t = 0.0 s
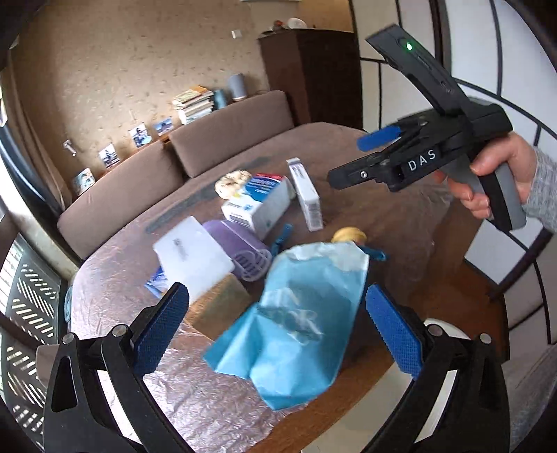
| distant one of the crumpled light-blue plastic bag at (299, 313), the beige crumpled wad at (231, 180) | the beige crumpled wad |
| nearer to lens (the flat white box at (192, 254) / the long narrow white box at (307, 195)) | the flat white box |
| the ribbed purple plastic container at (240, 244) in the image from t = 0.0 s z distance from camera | 8 inches |
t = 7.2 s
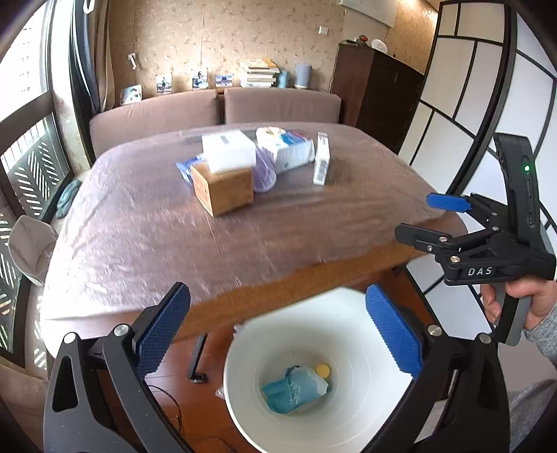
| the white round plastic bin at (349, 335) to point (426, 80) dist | 60 inches |
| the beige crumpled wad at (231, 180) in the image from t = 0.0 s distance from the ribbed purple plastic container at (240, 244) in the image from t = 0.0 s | 6 inches |
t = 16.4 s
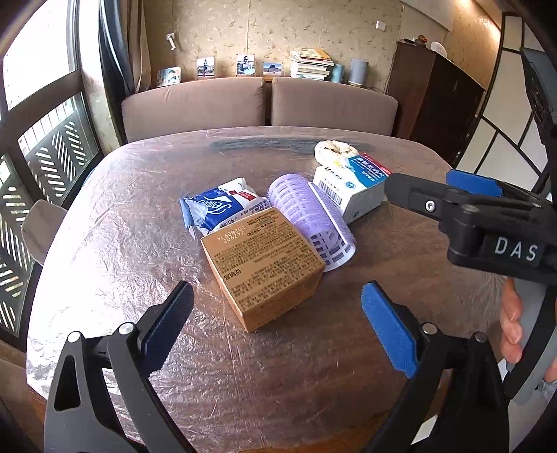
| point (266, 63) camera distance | 46 inches |
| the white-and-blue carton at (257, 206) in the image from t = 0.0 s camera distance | 9 inches |
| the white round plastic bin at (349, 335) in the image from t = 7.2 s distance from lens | 14 inches |
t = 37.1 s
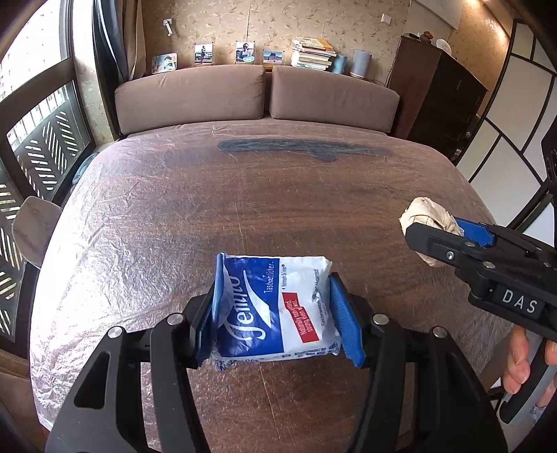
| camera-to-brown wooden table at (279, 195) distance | 8 inches |
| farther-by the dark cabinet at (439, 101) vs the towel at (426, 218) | 35 inches |
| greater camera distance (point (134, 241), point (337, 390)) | point (134, 241) |
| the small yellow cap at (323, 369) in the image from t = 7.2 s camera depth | 16 inches |
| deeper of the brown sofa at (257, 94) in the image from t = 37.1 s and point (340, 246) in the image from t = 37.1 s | the brown sofa at (257, 94) in the image from t = 37.1 s |
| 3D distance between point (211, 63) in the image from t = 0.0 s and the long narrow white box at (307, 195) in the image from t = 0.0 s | 68 inches |
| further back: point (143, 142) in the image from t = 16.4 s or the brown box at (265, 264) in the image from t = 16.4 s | point (143, 142) in the image from t = 16.4 s |
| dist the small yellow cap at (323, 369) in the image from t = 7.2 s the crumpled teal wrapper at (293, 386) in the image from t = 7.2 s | 3 inches |
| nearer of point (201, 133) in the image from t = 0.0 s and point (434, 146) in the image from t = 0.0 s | point (434, 146) in the image from t = 0.0 s |
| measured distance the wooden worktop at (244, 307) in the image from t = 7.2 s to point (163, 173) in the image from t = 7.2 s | 10 inches |
